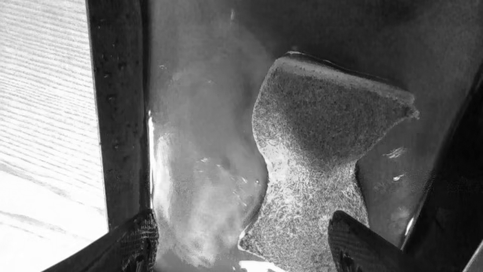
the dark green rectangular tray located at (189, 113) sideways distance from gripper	left 0.03 meters
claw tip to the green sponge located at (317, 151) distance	0.05 meters
